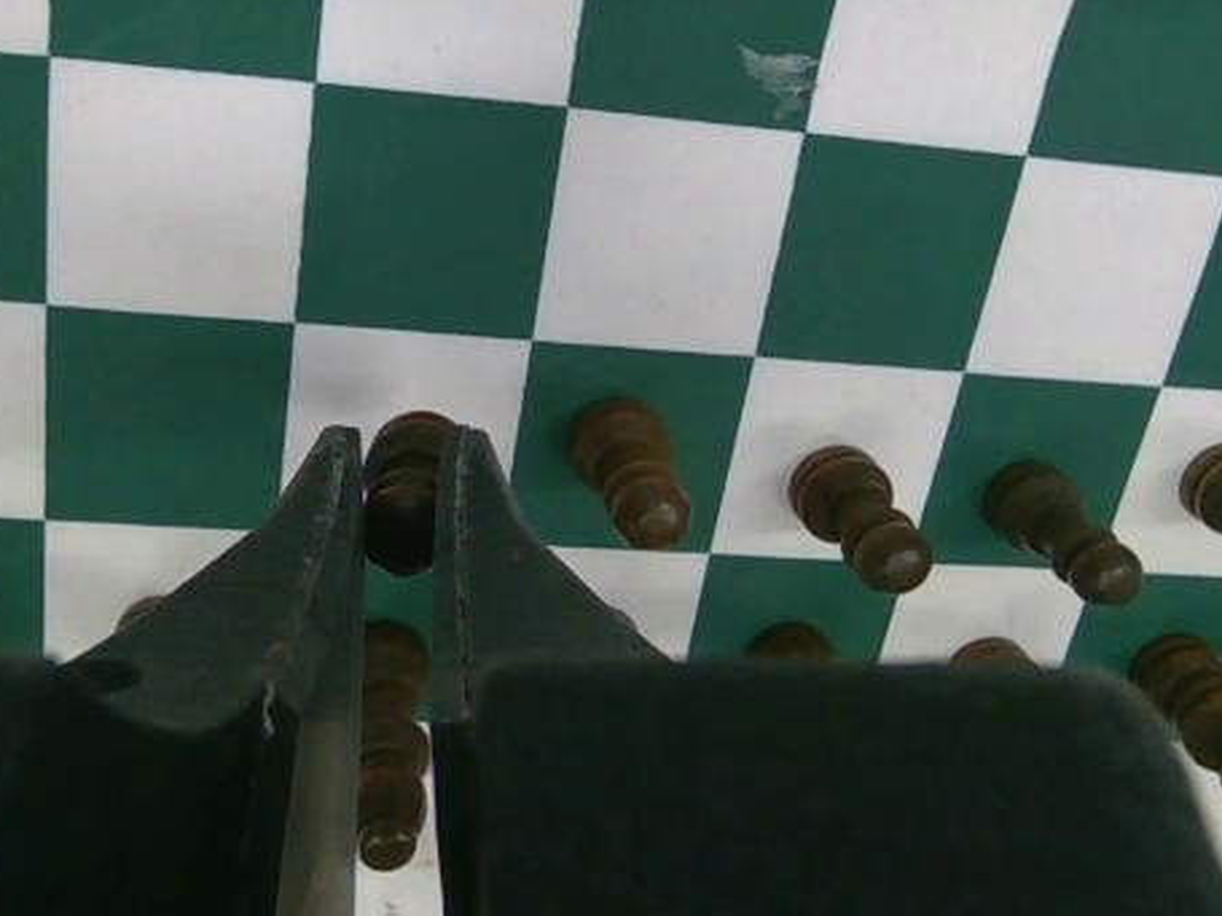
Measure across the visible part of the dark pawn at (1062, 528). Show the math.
Real span ≈ 2.8 cm
Endpoints: (995, 476), (1139, 588)
Span in pixels = √((1139 - 995)² + (588 - 476)²) = 182 px
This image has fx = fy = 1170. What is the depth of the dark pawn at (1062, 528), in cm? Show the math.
Distance from the camera = focal length · real span / span in pixels = 1170 · 2.8 / 182 = 18.0 cm
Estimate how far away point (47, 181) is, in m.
0.168
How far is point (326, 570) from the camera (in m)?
0.097
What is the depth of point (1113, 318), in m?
0.193
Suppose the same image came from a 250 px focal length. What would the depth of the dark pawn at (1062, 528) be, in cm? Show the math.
Distance from the camera = focal length · real span / span in pixels = 250 · 2.8 / 182 = 3.8 cm
